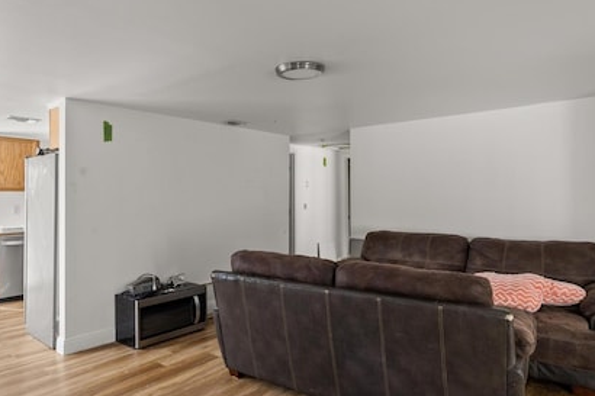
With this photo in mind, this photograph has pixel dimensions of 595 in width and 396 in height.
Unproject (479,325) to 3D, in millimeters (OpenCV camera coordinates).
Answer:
(861, 606, 1981)

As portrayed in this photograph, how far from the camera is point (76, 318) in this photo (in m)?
3.57

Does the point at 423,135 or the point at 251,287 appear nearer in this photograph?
the point at 251,287

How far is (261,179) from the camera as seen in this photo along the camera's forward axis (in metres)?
5.51

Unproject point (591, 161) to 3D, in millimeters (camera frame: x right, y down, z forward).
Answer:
(2609, -323, 3743)

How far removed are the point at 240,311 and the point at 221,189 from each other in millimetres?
2293

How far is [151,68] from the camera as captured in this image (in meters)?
2.71

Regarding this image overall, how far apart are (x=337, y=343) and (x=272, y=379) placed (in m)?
0.70

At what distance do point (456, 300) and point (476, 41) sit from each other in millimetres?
1426

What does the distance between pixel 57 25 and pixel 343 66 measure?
1654 millimetres

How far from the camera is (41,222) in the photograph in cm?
377

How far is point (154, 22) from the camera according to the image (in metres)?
1.99

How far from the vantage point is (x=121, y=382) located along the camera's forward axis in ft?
9.75

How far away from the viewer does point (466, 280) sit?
2.08 metres

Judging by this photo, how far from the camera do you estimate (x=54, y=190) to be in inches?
142

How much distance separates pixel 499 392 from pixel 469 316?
393 millimetres

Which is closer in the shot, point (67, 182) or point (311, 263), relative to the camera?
point (311, 263)

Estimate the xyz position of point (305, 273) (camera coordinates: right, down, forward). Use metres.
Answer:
(0.05, 0.47, 2.58)

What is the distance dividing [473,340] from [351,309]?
64 centimetres

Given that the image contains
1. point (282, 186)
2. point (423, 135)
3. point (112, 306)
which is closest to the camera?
point (112, 306)

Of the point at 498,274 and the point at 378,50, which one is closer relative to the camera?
the point at 378,50

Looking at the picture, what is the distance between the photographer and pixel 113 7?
5.97 feet

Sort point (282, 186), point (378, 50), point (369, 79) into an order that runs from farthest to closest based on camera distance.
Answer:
point (282, 186), point (369, 79), point (378, 50)
